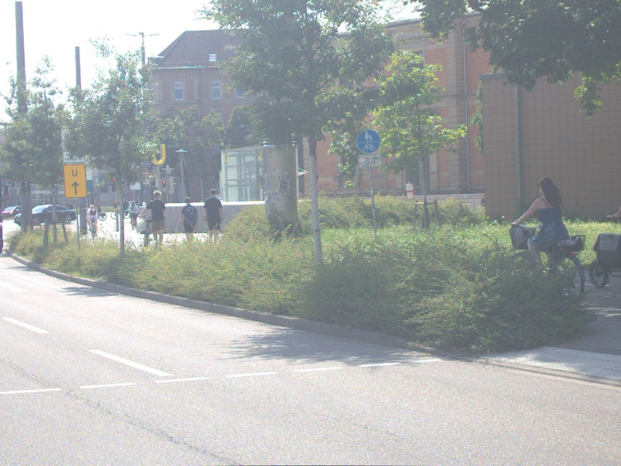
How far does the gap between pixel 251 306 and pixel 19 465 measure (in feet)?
36.6

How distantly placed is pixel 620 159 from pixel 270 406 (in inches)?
1147

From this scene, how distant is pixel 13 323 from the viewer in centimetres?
1899

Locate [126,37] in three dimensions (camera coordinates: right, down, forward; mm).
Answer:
(-4095, -4325, 29547)

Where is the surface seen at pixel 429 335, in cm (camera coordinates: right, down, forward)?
(128, 109, 1426)

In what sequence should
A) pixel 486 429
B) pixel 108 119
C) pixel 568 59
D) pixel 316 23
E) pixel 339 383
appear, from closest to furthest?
1. pixel 486 429
2. pixel 339 383
3. pixel 316 23
4. pixel 568 59
5. pixel 108 119

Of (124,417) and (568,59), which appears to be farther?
(568,59)

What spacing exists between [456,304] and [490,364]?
1024 mm

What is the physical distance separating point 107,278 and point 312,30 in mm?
12284

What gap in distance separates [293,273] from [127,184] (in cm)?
1040

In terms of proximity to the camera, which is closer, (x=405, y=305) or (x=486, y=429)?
(x=486, y=429)

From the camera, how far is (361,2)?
18.3 m

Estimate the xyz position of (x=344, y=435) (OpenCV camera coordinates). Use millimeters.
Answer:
(231, 1383, 9140)

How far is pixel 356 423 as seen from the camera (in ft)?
32.0

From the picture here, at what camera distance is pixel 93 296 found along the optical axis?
81.7 feet

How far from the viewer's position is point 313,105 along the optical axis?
18338 millimetres

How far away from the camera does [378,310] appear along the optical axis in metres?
15.5

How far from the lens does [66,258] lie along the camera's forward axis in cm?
3557

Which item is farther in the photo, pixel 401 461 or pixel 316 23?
pixel 316 23

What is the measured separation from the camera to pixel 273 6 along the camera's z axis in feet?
58.2

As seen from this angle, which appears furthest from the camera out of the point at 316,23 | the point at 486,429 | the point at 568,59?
the point at 568,59

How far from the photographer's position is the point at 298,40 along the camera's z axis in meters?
17.6

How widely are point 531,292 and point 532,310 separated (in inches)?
24.7
